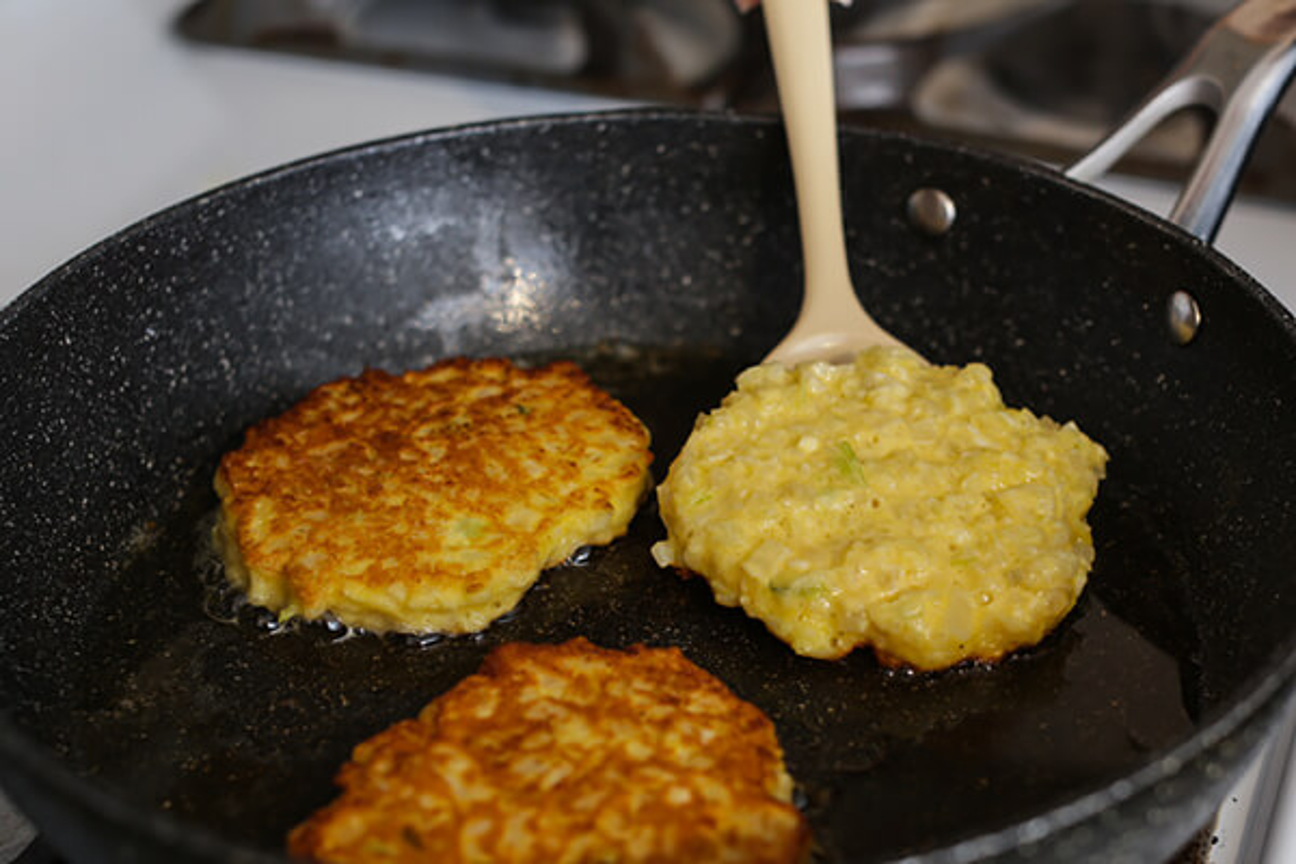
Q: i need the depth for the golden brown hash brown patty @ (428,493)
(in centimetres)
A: 47.3 cm
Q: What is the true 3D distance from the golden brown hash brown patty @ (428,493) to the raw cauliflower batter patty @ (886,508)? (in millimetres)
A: 101 mm
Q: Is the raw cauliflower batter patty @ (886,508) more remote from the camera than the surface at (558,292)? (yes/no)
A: no
